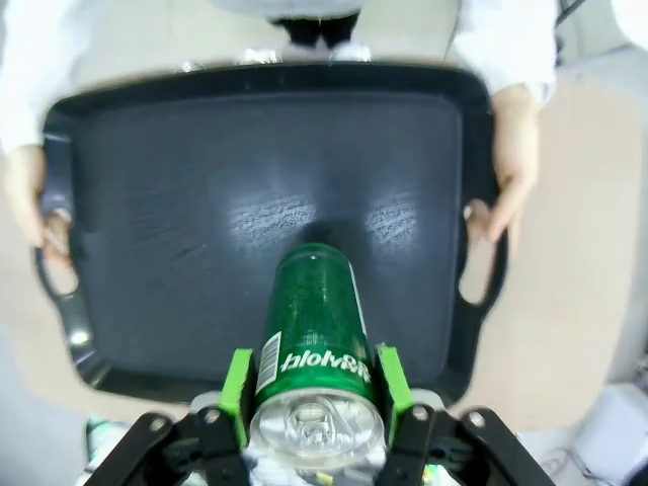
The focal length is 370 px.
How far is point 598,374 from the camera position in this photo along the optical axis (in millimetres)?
528

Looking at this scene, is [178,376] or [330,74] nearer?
[330,74]

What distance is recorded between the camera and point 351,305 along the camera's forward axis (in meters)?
0.165

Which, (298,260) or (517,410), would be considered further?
(517,410)

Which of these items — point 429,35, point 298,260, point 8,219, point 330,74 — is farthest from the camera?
point 429,35

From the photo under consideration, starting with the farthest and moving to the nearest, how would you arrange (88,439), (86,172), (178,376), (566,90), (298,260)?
1. (88,439)
2. (566,90)
3. (178,376)
4. (86,172)
5. (298,260)

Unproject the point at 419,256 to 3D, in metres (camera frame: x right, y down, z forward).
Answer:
(0.082, 0.003, 0.313)

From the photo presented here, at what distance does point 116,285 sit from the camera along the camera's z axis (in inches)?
12.64

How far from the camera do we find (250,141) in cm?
29.3

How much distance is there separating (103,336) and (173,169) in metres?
0.194

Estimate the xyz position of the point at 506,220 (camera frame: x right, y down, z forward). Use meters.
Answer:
(0.139, -0.025, 0.258)

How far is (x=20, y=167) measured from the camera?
0.775 feet

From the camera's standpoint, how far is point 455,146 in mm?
291

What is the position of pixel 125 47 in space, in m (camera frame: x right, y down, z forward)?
(-0.772, -0.797, 1.122)

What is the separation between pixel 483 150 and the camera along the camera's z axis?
267 millimetres

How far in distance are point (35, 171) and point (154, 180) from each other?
0.115 metres

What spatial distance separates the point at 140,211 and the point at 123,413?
0.480 meters

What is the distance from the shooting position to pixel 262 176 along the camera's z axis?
0.300m

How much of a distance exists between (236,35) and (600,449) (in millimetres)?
2633

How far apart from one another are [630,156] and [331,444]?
2.074 feet

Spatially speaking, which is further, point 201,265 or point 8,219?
point 8,219

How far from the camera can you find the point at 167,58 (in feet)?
3.735

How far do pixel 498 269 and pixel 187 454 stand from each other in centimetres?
26.9
